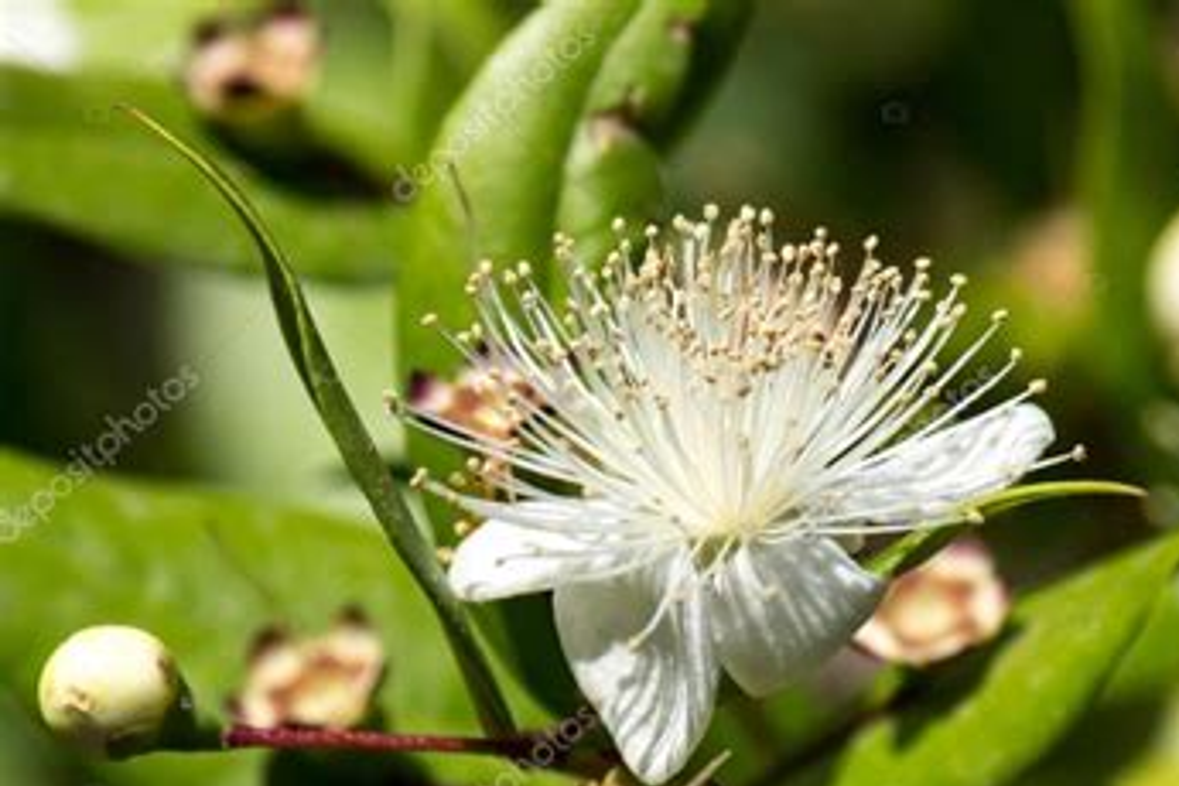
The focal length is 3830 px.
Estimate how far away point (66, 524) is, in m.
0.168
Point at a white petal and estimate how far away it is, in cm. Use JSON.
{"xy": [944, 469], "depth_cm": 15.4}
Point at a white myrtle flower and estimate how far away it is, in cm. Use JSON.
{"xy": [715, 463], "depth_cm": 15.4}
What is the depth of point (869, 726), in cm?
16.7
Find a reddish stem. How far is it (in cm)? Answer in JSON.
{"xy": [408, 743], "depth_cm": 15.1}
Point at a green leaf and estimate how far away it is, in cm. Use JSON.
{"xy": [1006, 698], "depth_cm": 16.2}
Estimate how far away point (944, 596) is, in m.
0.166
